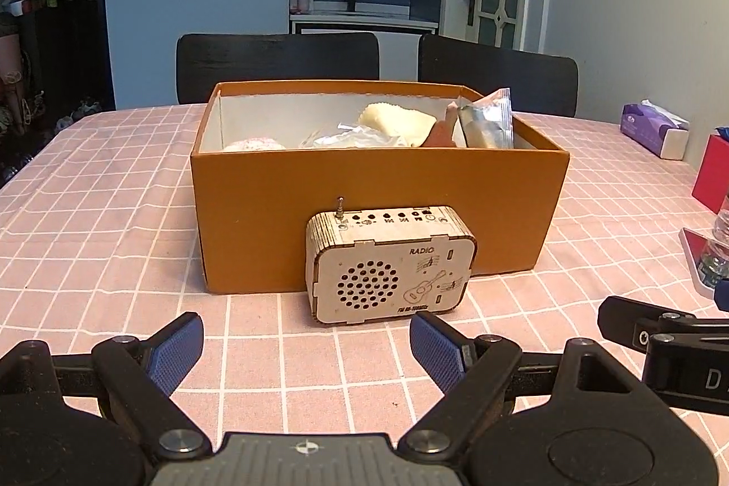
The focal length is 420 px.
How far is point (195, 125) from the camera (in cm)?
64.7
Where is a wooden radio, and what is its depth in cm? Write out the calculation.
Position in the image: (391, 273)
Edges: (389, 318), (391, 208)
Span in pixels = √((391 - 389)² + (318 - 208)²) = 110 px
Real span ≈ 7.9 cm
Depth = focal length × real span / span in pixels = 420 × 7.9 / 110 = 30.2 cm
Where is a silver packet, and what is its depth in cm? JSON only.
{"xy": [487, 121], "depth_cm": 36.5}
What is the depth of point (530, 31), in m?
1.19
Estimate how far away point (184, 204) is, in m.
0.44
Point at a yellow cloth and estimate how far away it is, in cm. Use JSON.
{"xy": [397, 118], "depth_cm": 37.1}
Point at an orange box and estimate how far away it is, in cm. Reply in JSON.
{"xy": [377, 203], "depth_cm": 28.8}
